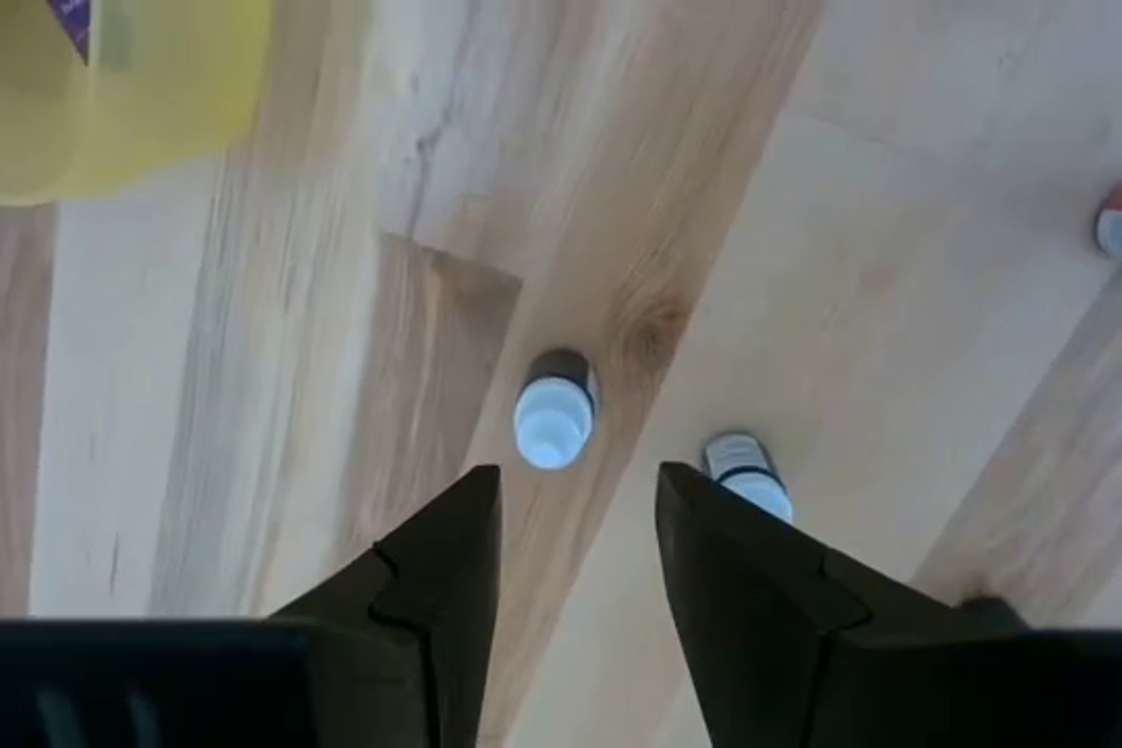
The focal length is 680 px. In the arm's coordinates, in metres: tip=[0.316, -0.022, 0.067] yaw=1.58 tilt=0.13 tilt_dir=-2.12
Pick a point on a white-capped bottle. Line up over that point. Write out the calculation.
White-capped bottle: at (555, 412)
Going straight down, the gripper lands at: (589, 404)
Offset right in the image ≈ -0.008 m
Offset up in the image ≈ -0.001 m
Image right, in the arm's axes = (cos(yaw), sin(yaw)) = (cos(1.58), sin(1.58)) = (-0.009, 1.000)
Image up, in the arm's axes = (-sin(yaw), cos(yaw)) = (-1.000, -0.009)
Move = offset right · image right + offset up · image up = -0.008 · (-0.009, 1.000) + (-0.001) · (-1.000, -0.009) = (0.001, -0.008) m
Goal = tip + move = (0.316, -0.022) + (0.001, -0.008) = (0.317, -0.030) m
Length of the move = √(0.001² + (-0.008)²) = 0.008 m
Already lined up (within 0.02 m)? 0.008 < 0.02, so yes
